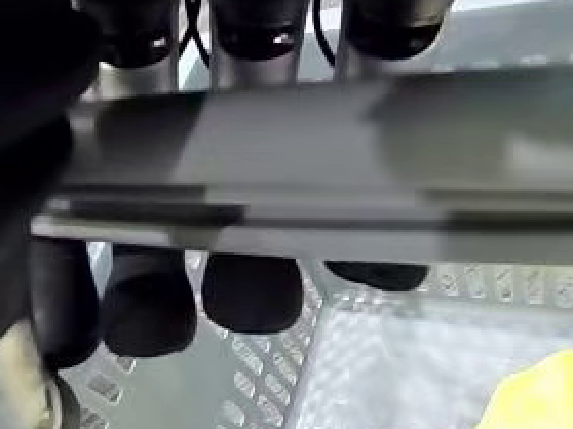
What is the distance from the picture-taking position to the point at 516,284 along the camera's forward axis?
0.338m

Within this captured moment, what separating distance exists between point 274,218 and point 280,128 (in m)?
0.011

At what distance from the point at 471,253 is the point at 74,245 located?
7.5cm

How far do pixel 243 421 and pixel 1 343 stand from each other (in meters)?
0.263

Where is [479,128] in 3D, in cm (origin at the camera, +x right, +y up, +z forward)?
(2.0, 0.9, 7.4)

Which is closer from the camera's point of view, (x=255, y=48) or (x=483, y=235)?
(x=483, y=235)

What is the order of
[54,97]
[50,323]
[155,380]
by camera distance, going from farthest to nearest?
[155,380]
[50,323]
[54,97]

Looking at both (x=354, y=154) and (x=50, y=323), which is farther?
(x=50, y=323)

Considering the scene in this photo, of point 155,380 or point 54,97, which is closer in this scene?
point 54,97

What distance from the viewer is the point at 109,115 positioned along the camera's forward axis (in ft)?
0.286

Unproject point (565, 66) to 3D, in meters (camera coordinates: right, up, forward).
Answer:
(0.029, 0.015, 0.077)

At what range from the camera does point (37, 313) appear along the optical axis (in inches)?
4.44

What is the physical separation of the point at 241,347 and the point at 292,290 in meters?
0.191

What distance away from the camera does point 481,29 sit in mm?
236

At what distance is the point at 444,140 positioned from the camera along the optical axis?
7.5 centimetres

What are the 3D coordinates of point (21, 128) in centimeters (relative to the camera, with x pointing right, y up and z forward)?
(-2.4, 0.8, 5.4)

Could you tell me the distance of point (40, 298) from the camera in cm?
11.3

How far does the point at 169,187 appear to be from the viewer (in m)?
0.081

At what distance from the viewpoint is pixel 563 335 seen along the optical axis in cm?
33.7

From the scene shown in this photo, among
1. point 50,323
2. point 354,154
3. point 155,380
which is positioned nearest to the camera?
point 354,154

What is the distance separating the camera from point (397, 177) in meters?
0.075

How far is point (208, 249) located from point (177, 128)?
0.056 feet

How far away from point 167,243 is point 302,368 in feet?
0.955
